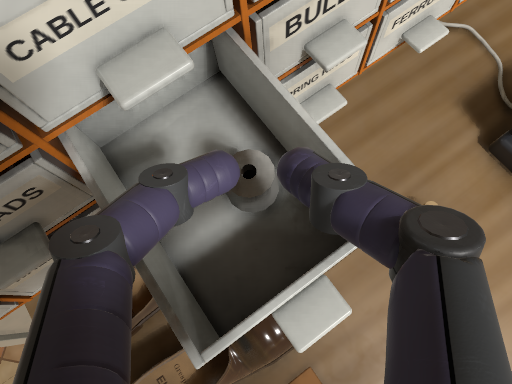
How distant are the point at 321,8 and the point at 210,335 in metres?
0.176

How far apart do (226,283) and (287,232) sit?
4.2 cm

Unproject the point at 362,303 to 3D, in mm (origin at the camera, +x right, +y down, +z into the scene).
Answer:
(147, 154, 492)

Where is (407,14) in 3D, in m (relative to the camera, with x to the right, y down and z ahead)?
(0.112, -0.132, 0.264)

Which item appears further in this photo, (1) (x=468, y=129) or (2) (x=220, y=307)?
(1) (x=468, y=129)

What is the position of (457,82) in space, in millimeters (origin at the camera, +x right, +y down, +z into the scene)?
(332, -180, 585)

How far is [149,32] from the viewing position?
13.7 cm

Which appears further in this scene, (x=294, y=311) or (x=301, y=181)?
(x=294, y=311)

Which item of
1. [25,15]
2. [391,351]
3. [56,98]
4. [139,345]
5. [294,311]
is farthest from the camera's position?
[139,345]

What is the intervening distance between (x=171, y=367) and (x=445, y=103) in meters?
0.568

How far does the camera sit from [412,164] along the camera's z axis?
0.548 metres

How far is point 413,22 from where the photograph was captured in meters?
0.283

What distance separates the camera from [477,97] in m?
0.575

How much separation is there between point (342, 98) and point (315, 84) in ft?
0.080

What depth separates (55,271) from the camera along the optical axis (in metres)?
0.081

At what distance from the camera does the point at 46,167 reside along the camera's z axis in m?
0.162

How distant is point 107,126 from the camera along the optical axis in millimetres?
201

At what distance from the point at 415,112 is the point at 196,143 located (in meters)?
0.478

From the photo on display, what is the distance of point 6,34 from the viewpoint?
0.348ft

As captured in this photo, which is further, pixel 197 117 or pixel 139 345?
pixel 139 345

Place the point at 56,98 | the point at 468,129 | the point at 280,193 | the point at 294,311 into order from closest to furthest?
the point at 56,98 → the point at 294,311 → the point at 280,193 → the point at 468,129

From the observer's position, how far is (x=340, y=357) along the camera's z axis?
474 millimetres

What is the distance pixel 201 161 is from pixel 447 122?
556 mm
